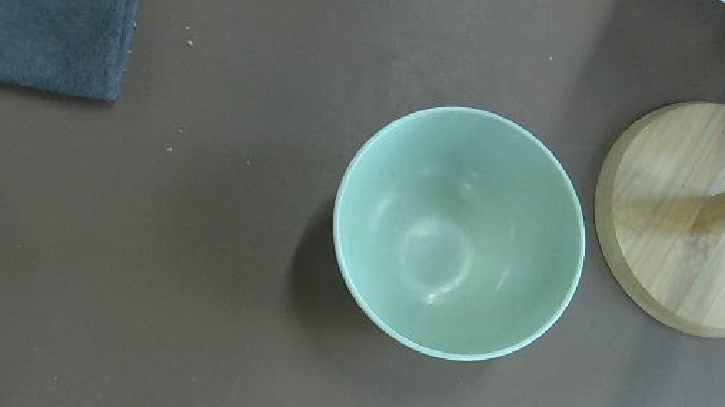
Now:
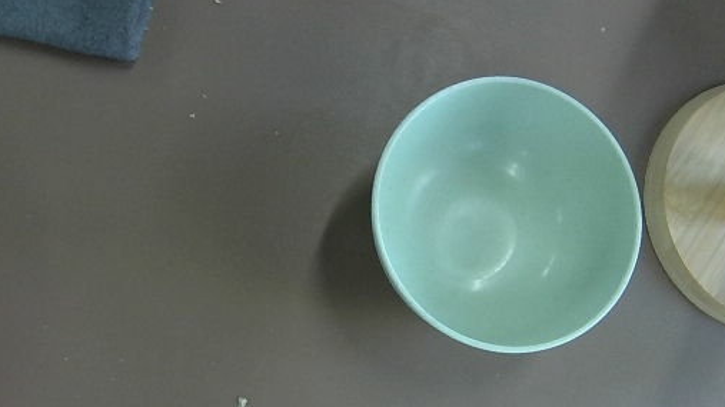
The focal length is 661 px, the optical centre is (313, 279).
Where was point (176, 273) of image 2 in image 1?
[157, 295]
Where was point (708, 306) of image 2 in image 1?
[658, 313]
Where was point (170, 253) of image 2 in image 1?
[151, 277]
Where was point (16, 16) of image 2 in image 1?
[4, 63]
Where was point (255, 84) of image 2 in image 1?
[227, 119]
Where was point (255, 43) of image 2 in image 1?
[226, 81]
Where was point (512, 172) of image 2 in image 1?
[466, 193]
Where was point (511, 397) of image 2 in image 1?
[474, 404]
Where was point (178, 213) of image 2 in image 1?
[157, 239]
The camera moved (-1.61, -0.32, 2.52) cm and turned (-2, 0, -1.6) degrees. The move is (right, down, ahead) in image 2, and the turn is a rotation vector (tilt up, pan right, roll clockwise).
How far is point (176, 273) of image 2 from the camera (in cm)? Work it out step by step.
In image 1: (157, 295)
Lens distortion: small
Corrected for the turn = (157, 295) rotated by (2, 0, 1.6) degrees = (157, 268)
Parallax in x = 157 - 176 = -19 px
Pixels from centre = 157 - 313 = -156 px
Depth = (focal length * move right - pixels from centre * move ahead) / parallax = (661 * (-1.61) - (-156) * 2.52) / (-19) = (-1064.21 - (-393.12)) / (-19) = -671.09 / (-19) = 35.3 cm
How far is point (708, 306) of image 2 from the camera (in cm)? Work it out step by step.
In image 1: (658, 313)
Lens distortion: small
Corrected for the turn = (658, 313) rotated by (2, 0, 1.6) degrees = (657, 300)
Parallax in x = 657 - 708 = -51 px
Pixels from centre = 657 - 313 = 344 px
Depth = (focal length * move right - pixels from centre * move ahead) / parallax = (661 * (-1.61) - 344 * 2.52) / (-51) = (-1064.21 - 866.88) / (-51) = -1931.09 / (-51) = 37.9 cm
